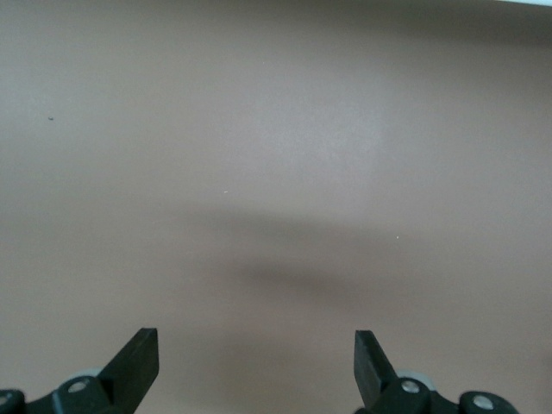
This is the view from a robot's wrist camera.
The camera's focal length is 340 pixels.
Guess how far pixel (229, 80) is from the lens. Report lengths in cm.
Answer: I'd say 50.3 cm.
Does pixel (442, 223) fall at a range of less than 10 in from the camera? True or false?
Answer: false
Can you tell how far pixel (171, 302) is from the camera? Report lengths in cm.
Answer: 55.4 cm or so.
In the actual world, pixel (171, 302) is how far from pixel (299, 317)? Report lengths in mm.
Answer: The distance is about 214 mm.
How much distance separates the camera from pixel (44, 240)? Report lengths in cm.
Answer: Its depth is about 56.2 cm.
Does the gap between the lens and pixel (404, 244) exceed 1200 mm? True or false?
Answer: false
